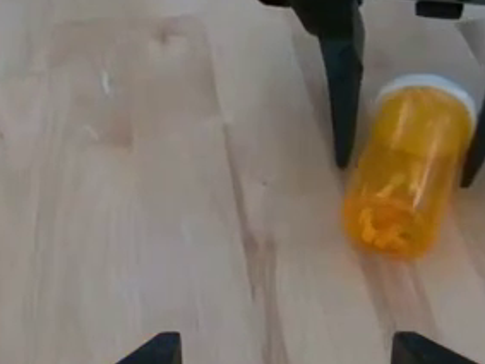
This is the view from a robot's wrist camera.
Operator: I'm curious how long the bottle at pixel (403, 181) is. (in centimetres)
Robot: 7.7 centimetres.
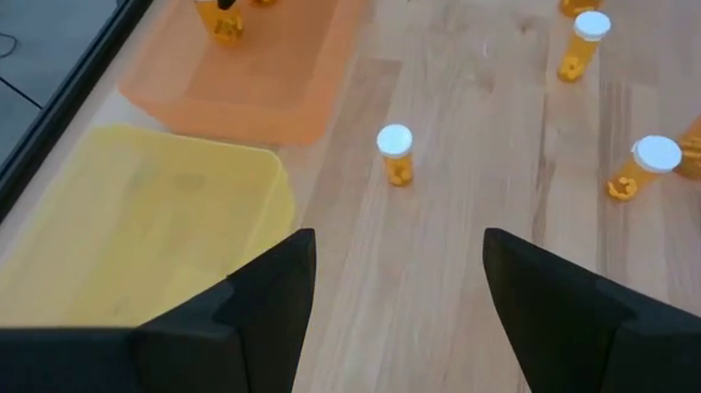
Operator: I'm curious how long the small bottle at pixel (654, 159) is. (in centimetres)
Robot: 6.0 centimetres.
